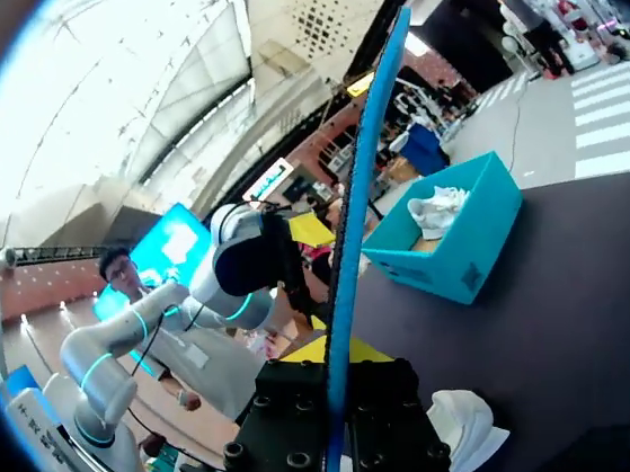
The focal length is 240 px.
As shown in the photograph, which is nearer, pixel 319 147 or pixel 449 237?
pixel 449 237

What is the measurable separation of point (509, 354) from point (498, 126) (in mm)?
3777

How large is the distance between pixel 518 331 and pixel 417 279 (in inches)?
10.62

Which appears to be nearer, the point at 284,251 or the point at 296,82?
the point at 284,251

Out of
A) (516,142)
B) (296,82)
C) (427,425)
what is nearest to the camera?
(427,425)

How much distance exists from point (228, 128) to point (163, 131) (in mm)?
1850

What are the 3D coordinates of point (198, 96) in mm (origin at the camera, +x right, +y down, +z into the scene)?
(-2845, -3350, 4480)

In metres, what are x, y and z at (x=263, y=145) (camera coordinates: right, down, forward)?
(-1.579, -2.688, 6.633)

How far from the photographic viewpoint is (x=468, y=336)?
0.311 m

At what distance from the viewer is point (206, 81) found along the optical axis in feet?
14.254

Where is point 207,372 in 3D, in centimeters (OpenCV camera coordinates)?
(-43.9, 52.5, 75.8)

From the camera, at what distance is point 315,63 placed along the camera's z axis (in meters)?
5.438

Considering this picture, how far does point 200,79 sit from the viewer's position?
4.138 m

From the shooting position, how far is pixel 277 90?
560.7cm

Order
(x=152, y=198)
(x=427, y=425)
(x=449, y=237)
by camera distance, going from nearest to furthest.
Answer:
(x=427, y=425)
(x=449, y=237)
(x=152, y=198)

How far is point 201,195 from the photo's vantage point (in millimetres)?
6054

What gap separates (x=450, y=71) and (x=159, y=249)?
6904 mm

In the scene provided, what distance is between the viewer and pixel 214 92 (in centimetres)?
479.7

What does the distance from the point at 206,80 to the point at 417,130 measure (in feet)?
15.695

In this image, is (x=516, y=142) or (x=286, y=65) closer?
(x=516, y=142)

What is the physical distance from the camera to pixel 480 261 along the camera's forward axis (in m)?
0.355

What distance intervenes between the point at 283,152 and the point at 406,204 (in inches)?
267.78

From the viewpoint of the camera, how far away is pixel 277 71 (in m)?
5.270
